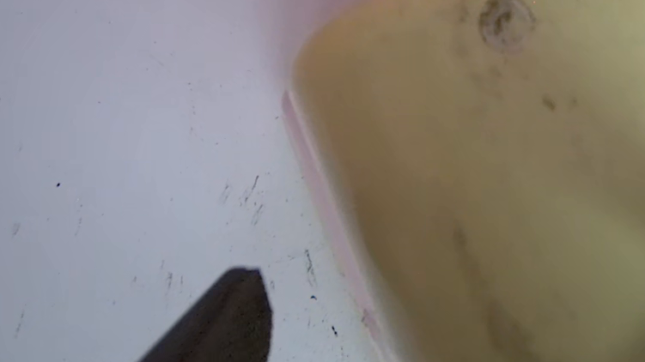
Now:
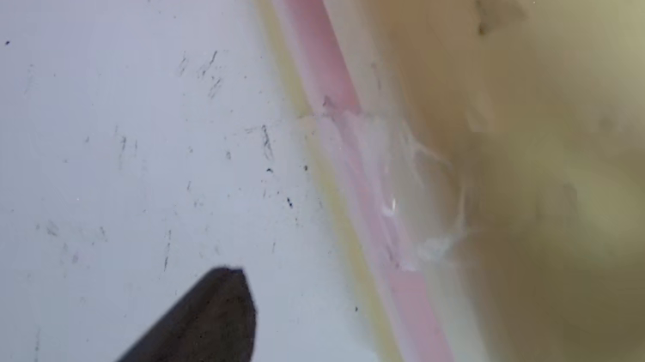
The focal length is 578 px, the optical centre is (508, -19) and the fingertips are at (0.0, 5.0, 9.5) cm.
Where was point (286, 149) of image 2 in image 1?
[329, 276]
